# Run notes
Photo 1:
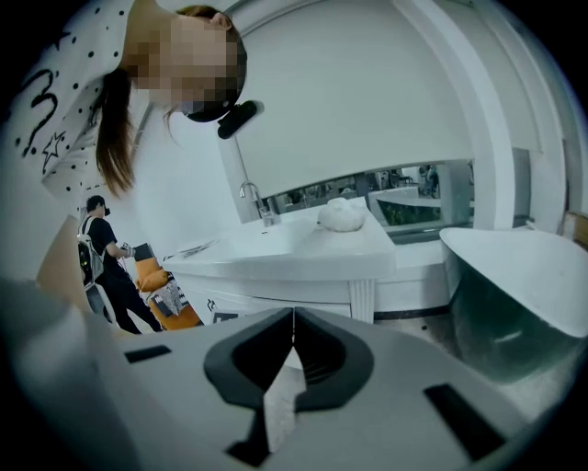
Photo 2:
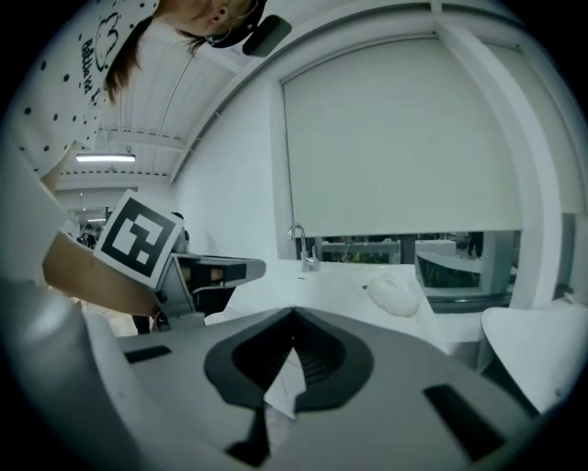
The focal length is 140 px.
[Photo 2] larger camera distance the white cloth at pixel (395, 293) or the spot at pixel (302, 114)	spot at pixel (302, 114)
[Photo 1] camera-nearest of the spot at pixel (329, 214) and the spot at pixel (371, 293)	spot at pixel (371, 293)
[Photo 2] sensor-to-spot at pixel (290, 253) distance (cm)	105.6
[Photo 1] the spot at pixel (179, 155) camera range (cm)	91.2
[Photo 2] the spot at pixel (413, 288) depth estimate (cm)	30.5
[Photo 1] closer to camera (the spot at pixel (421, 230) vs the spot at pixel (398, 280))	spot at pixel (398, 280)
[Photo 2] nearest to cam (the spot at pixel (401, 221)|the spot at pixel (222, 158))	spot at pixel (401, 221)
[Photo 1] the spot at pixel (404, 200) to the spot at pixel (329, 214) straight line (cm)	133.5
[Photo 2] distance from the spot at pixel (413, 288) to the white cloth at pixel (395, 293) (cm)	6.2
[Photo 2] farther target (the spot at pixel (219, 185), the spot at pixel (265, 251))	spot at pixel (219, 185)
